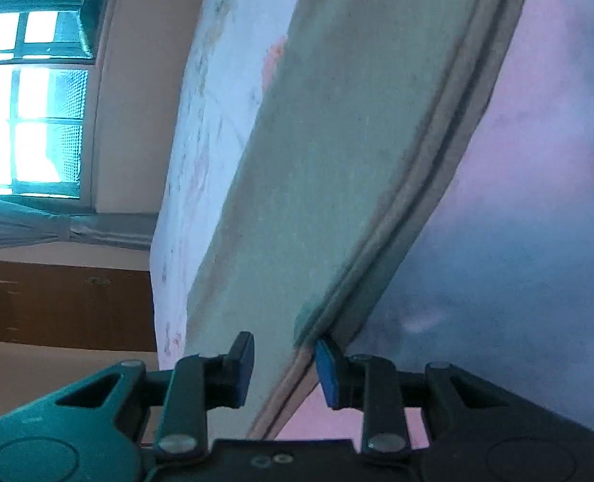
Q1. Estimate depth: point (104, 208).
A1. roughly 181 centimetres

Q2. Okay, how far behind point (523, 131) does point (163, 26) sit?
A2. roughly 129 centimetres

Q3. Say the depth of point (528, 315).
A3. roughly 8 centimetres

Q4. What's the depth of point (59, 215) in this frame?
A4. roughly 166 centimetres

